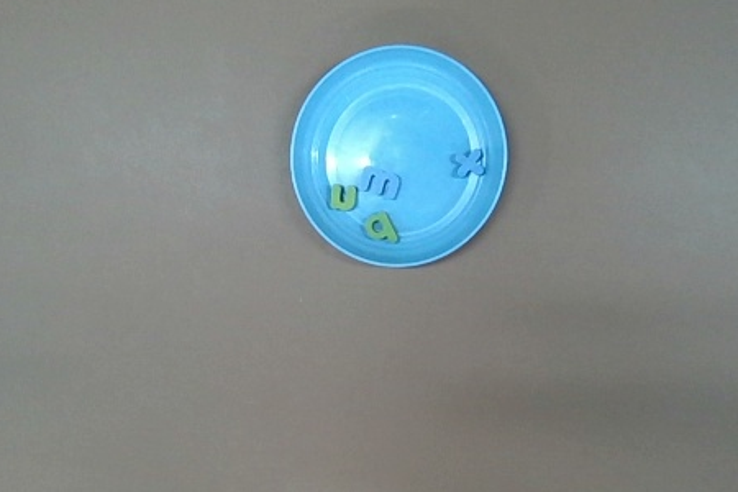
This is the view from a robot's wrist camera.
check: width of the blue plate < 40 cm? (Y/N) Y
For this image, determine the depth of the blue plate. Report lengths in centimetres. 59.3 cm
